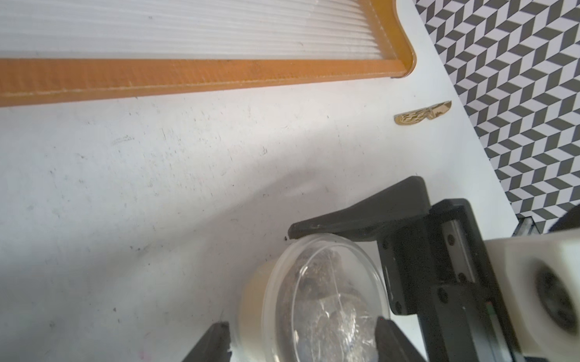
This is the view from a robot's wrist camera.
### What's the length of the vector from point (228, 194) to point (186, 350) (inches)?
3.7 in

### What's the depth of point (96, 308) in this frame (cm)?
13.4 cm

